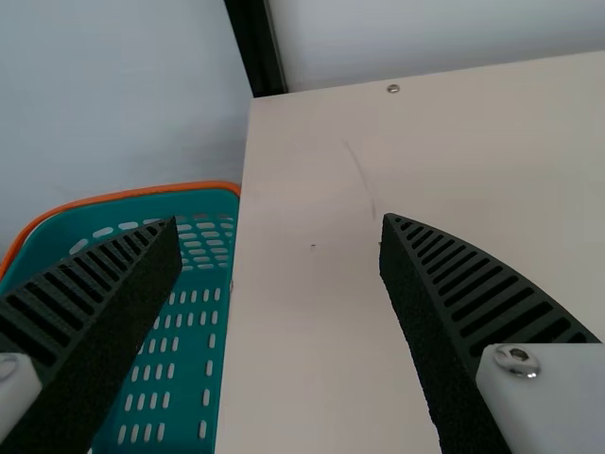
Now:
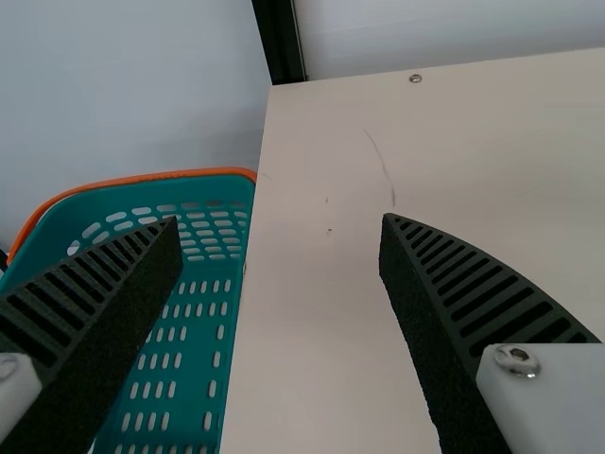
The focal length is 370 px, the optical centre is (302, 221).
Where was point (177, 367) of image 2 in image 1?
[170, 378]
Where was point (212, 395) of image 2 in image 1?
[206, 404]
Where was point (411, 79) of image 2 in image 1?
[389, 90]
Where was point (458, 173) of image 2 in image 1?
[434, 183]
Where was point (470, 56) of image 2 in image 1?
[445, 63]
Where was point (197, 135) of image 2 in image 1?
[181, 146]
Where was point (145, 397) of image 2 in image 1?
[139, 409]
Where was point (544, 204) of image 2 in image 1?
[515, 212]
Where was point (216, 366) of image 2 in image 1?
[208, 375]
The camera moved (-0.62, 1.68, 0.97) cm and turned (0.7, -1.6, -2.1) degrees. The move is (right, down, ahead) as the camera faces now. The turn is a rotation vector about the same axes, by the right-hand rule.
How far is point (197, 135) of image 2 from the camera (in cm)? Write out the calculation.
Match in image 1: (181, 146)
Lens distortion: small
With the camera's turn undone = (181, 146) rotated by (-0.7, 1.6, 2.1) degrees = (195, 147)
Parallax in y = 147 − 135 = 12 px
Pixels from centre = 147 − 221 = -74 px
Depth = (focal length × move down − pixels from centre × move ahead) / parallax = (370 × 1.68 − (-74) × 0.97) / 12 = (621.6 − (-71.78)) / 12 = 693.38 / 12 = 57.8 cm
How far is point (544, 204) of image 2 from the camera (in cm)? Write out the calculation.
Match in image 1: (515, 212)
Lens distortion: small
With the camera's turn undone = (515, 212) rotated by (-0.7, 1.6, 2.1) degrees = (529, 225)
Parallax in y = 225 − 204 = 21 px
Pixels from centre = 225 − 221 = 4 px
Depth = (focal length × move down − pixels from centre × move ahead) / parallax = (370 × 1.68 − 4 × 0.97) / 21 = (621.6 − 3.88) / 21 = 617.72 / 21 = 29.4 cm
